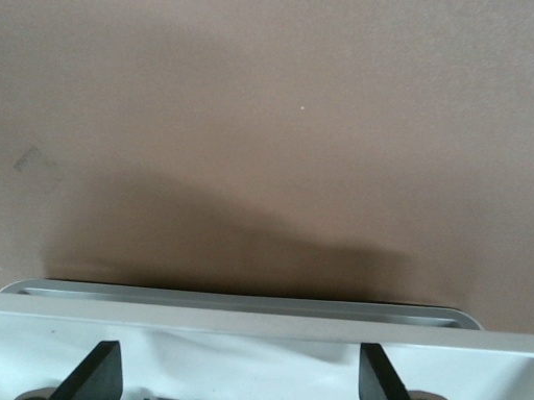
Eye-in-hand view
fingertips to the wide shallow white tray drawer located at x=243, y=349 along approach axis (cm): 1.9
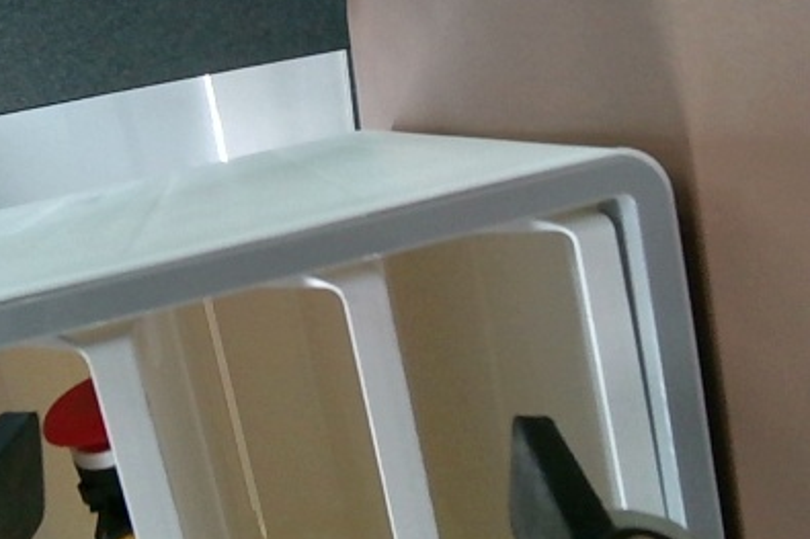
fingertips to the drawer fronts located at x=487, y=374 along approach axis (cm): 9.7
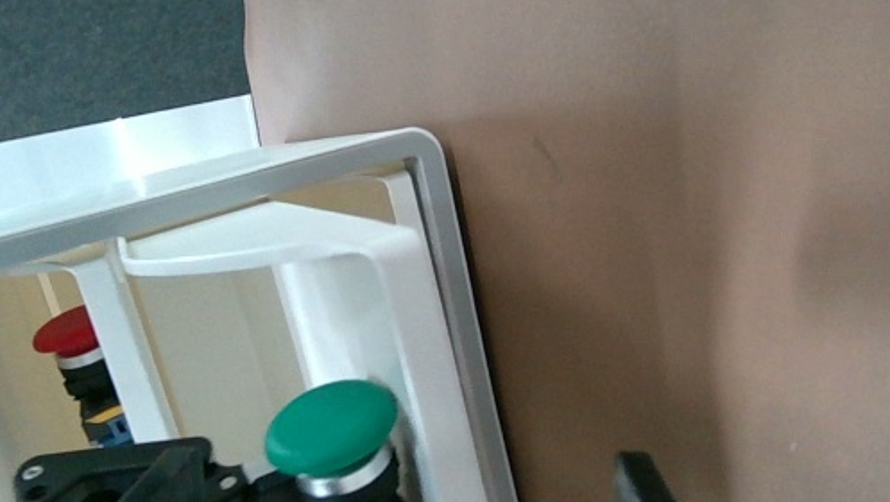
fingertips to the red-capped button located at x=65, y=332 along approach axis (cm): 13.5
